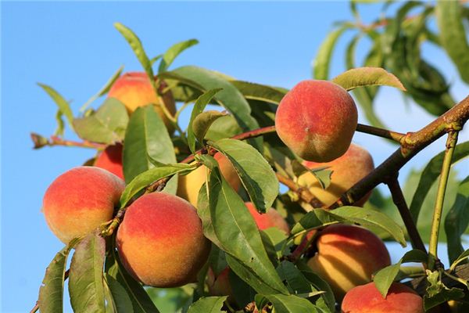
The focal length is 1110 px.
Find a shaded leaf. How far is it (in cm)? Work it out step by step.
Location: (147, 145)
Opposite edges: (144, 106), (165, 190)
Size in pixels = √((165 − 144)² + (190 − 106)²) = 87 px
Actual size ≈ 7.7 cm
Distance = focal length × actual size ÷ size in pixels = 1110 × 7.7 ÷ 87 = 98.2 cm
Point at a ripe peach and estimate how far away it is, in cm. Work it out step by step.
Location: (162, 241)
Opposite edges: (141, 196), (183, 284)
Size in pixels = √((183 − 141)² + (284 − 196)²) = 98 px
Actual size ≈ 7.1 cm
Distance = focal length × actual size ÷ size in pixels = 1110 × 7.1 ÷ 98 = 80.4 cm
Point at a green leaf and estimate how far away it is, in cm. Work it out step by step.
Location: (237, 232)
Opposite edges: (210, 172), (281, 293)
Size in pixels = √((281 − 210)² + (293 − 172)²) = 140 px
Actual size ≈ 9.5 cm
Distance = focal length × actual size ÷ size in pixels = 1110 × 9.5 ÷ 140 = 75.3 cm
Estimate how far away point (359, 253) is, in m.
0.92
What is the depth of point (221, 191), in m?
0.78
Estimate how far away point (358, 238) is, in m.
0.93
